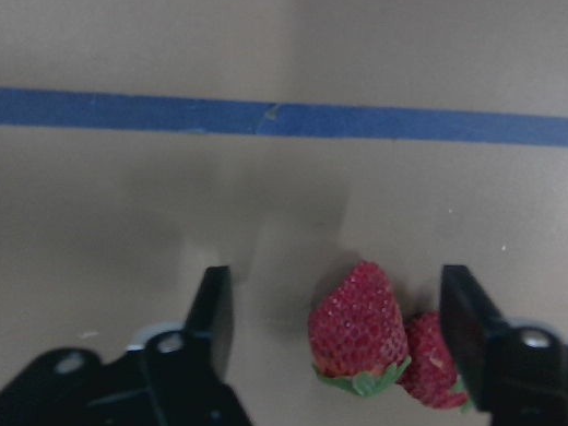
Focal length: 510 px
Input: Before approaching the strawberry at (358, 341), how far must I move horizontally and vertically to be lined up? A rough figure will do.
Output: Right: 0.01 m / down: 0.01 m
